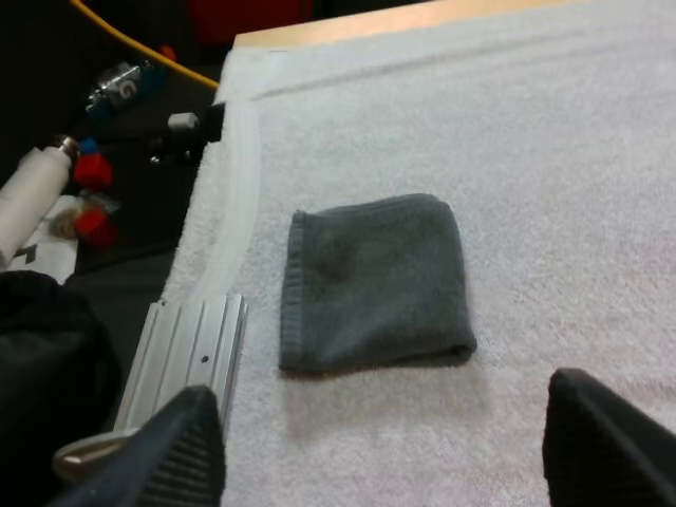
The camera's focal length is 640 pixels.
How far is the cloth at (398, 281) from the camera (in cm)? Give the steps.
Physical size ~ 13.4 cm
Opposite edges: (283, 288), (463, 278)
Size in pixels = sqrt((463 - 283)**2 + (288 - 278)**2) = 180 px
Distance = focal length * physical size / size in pixels = 640 * 13.4 / 180 = 47.6 cm
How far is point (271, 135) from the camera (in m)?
0.666
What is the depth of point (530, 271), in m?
0.486
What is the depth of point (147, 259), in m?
0.929
